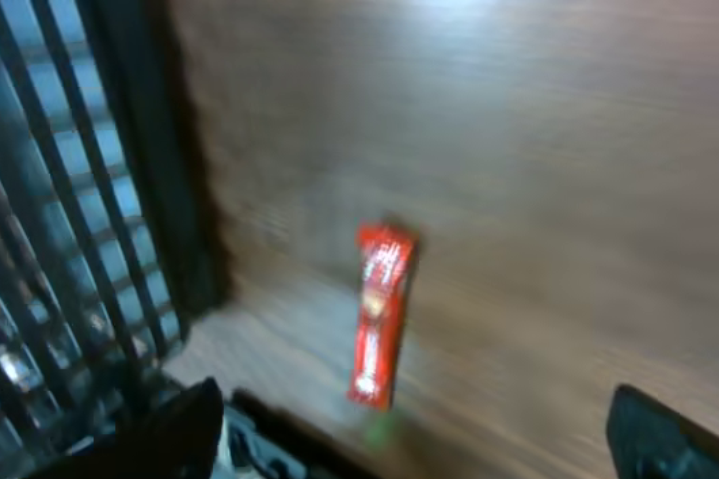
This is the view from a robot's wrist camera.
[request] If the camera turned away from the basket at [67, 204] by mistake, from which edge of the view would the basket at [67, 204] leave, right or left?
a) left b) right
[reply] a)
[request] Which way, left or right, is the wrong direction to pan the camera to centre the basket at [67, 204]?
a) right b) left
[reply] a)
